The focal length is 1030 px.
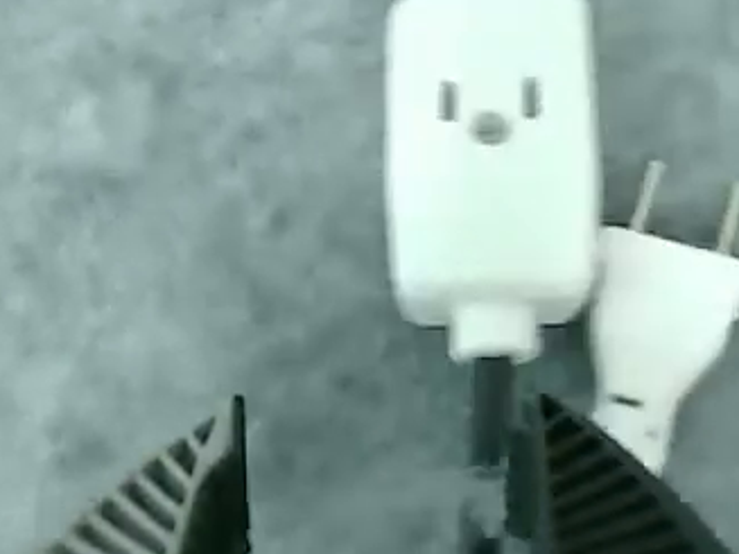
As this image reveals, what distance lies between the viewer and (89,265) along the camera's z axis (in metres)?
0.153

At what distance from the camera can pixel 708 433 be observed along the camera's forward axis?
0.145m

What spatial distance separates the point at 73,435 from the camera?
15.0cm

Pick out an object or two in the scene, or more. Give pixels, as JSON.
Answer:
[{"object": "cord", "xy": [489, 426]}]

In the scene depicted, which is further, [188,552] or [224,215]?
[224,215]

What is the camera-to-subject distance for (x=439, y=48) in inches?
5.19

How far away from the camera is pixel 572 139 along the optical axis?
129 mm

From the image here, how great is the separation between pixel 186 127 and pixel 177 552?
0.251 feet

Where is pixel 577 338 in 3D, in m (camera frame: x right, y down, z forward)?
(0.029, 0.009, 0.147)

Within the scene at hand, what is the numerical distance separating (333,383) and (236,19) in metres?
0.058

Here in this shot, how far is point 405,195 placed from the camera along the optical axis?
0.426 ft

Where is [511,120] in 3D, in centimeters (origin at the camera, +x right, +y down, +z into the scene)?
(1.8, -2.0, 12.9)

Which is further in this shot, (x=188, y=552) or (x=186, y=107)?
(x=186, y=107)

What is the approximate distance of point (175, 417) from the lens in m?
0.149

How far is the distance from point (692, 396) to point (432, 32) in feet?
0.204

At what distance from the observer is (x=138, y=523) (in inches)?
3.94
